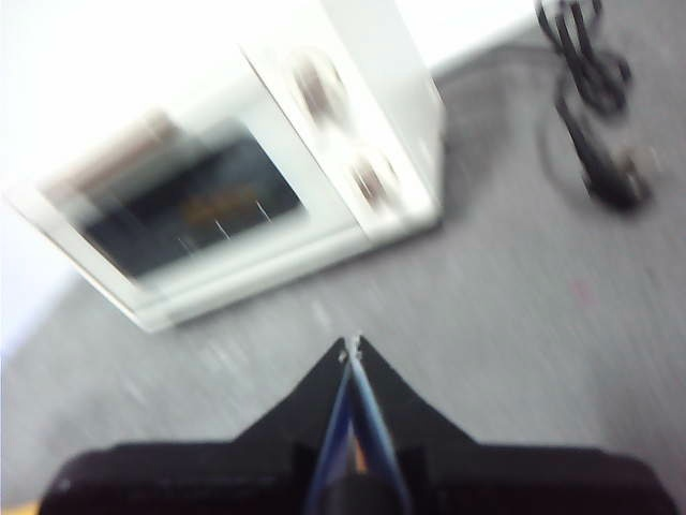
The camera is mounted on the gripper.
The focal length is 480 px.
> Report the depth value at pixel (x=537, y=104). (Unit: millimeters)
489 mm
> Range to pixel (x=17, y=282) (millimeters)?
948 mm
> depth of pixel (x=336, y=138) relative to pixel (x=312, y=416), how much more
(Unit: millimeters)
265 mm
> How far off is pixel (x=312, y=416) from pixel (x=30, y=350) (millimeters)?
878 mm
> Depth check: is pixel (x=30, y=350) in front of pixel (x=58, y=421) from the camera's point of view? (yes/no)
no
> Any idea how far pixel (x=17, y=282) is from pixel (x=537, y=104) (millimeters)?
978 mm
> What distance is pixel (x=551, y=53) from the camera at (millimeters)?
564 mm
